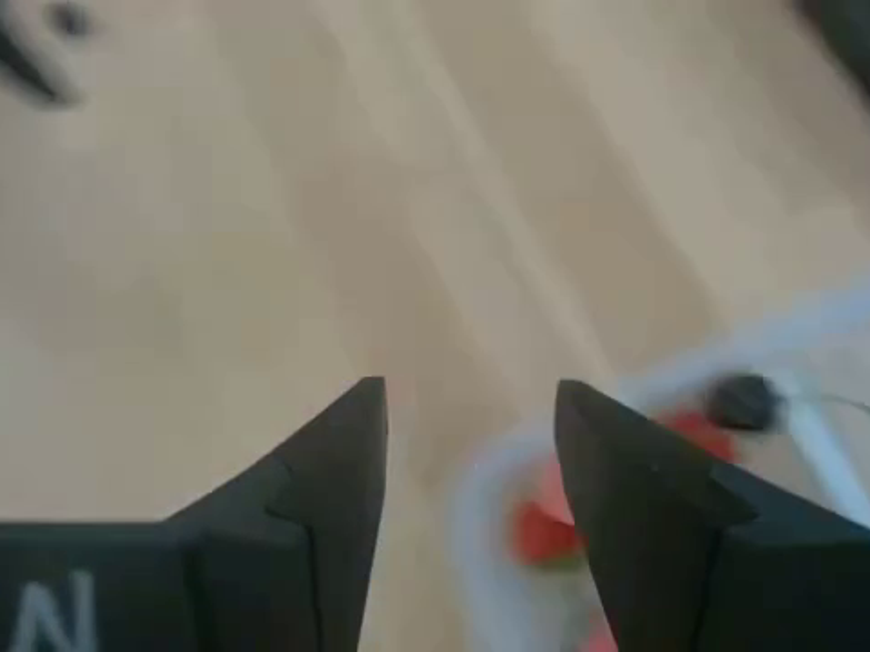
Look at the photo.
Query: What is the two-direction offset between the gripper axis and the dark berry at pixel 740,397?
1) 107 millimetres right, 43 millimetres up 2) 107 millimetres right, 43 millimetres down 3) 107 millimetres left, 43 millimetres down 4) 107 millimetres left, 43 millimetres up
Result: 2) 107 millimetres right, 43 millimetres down
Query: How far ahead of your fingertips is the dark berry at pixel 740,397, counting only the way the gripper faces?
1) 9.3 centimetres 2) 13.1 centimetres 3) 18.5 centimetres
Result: 1) 9.3 centimetres
